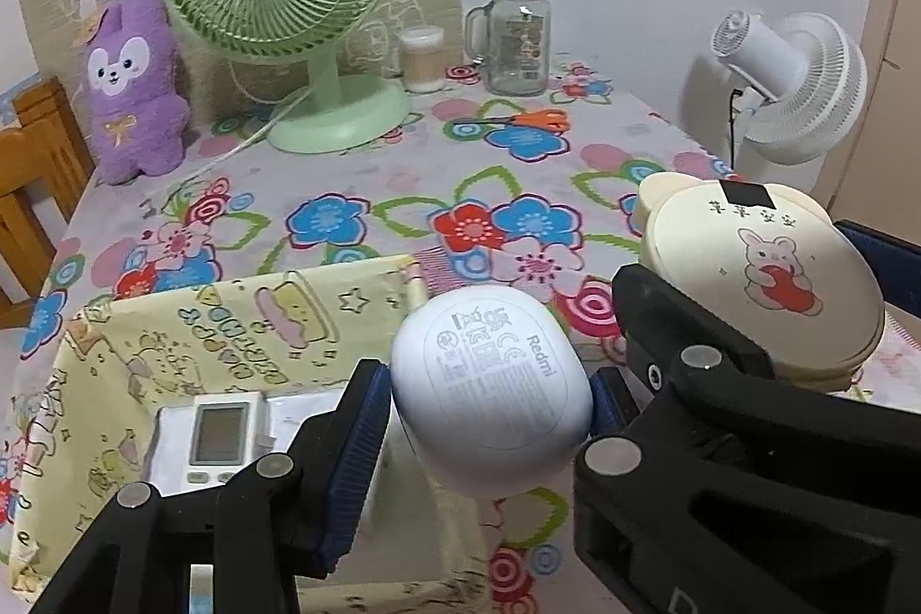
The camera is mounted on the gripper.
Straight-line distance, the yellow box @ x=103, y=368 to the white case @ x=492, y=392: 23 centimeters.
Between the yellow box and the white case, the nearer to the camera turns out to be the white case.
The true width of the white case is 4 centimeters.
